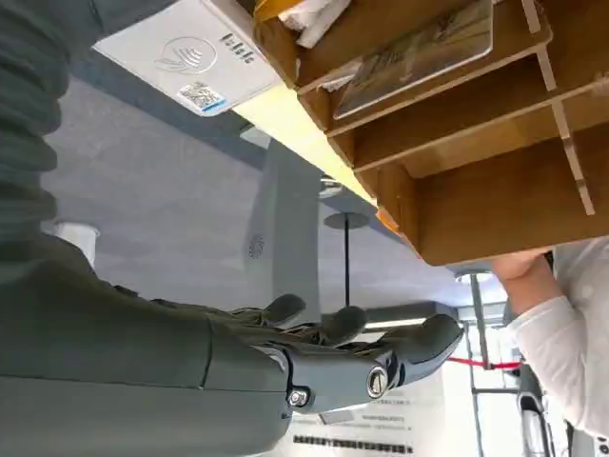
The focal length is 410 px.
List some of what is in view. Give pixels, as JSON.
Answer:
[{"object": "card", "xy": [417, 56]}]

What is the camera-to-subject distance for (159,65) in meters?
0.25

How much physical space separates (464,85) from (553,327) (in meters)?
0.64

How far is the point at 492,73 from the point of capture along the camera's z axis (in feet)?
0.59

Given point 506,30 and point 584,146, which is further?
point 584,146

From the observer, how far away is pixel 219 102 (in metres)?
0.28

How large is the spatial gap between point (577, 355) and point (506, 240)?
22.67 inches

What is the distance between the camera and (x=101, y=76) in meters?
1.36

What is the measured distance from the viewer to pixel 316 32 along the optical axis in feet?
0.60

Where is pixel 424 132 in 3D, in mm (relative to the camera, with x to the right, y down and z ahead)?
(58, -46, 194)

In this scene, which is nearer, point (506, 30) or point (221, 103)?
point (506, 30)

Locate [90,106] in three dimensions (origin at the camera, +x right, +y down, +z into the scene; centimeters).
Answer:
(-75.4, -43.4, 150.6)

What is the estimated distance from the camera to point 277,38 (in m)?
0.18

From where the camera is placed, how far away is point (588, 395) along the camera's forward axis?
618 millimetres

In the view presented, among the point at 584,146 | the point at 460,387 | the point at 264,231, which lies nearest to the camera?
the point at 584,146

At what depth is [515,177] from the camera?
0.23 meters

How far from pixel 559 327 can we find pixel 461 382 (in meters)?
4.41

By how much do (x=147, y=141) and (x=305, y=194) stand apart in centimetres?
72.2
